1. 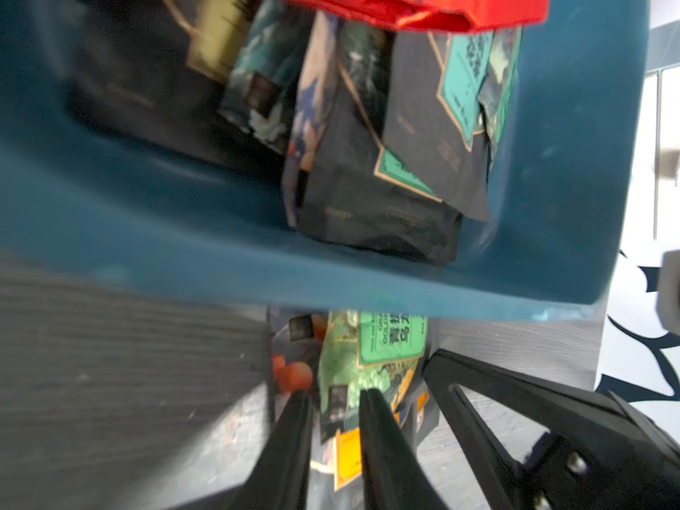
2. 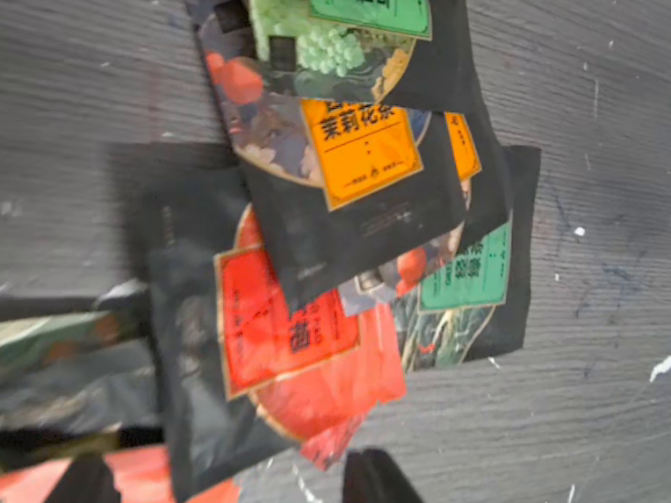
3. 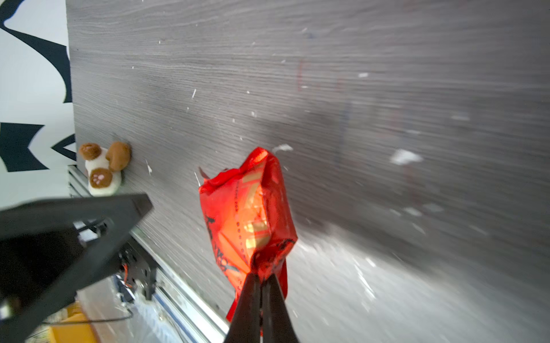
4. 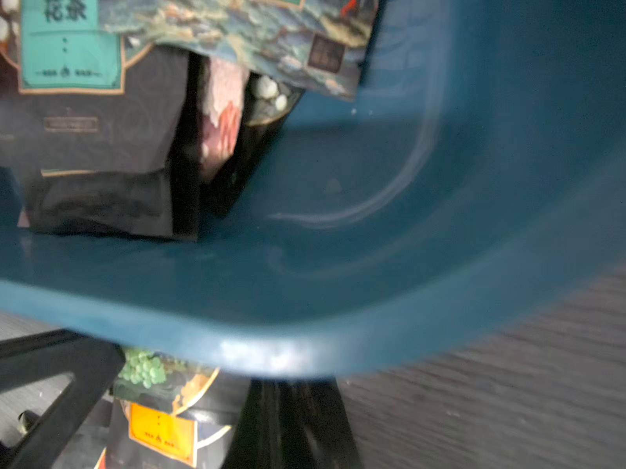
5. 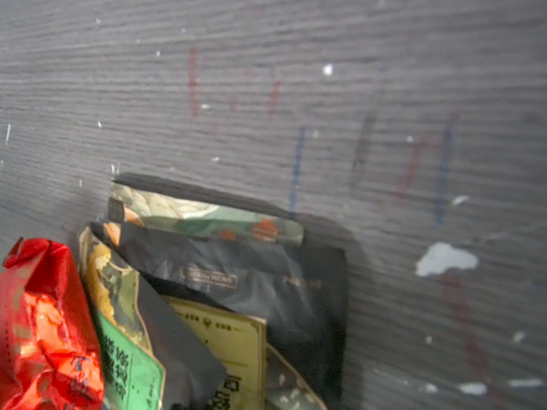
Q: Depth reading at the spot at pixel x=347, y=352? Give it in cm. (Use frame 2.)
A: Around 19.5 centimeters.
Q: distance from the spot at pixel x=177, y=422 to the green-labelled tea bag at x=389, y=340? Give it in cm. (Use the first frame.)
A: Around 8.0 centimeters.
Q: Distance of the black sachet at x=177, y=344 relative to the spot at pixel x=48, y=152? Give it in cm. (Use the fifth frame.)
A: Just about 10.1 centimeters.
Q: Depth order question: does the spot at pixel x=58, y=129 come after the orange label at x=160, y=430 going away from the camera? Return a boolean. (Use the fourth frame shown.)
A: false
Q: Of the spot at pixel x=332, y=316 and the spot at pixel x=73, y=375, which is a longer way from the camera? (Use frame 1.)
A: The spot at pixel x=332, y=316 is further.
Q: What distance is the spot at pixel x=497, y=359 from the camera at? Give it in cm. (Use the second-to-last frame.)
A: Roughly 8.3 centimeters.
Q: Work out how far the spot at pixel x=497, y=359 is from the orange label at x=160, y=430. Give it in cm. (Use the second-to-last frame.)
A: Looks like 12.4 centimeters.
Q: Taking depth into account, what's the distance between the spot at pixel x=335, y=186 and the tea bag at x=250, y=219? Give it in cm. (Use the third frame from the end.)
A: 6.8 centimeters
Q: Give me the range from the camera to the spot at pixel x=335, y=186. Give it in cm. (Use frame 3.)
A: 12.7 centimeters or so.
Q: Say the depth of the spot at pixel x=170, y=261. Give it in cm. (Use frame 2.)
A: Looks like 14.7 centimeters.
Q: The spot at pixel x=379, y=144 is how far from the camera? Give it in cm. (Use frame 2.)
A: Around 18.2 centimeters.
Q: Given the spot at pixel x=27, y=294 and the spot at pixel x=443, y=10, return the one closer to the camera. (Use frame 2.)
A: That's the spot at pixel x=27, y=294.
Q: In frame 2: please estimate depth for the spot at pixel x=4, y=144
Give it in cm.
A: It's 12.8 centimeters away.
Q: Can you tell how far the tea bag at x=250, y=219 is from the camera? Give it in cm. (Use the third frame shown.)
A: Roughly 8.5 centimeters from the viewpoint.
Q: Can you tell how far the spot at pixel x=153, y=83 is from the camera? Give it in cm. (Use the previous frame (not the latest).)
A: About 7.2 centimeters.
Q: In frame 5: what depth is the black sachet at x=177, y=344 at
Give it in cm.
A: Looks like 8.7 centimeters.
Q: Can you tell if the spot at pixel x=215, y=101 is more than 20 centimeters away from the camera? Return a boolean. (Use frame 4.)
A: false
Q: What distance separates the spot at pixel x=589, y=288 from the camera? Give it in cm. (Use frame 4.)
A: Its depth is about 7.8 centimeters.
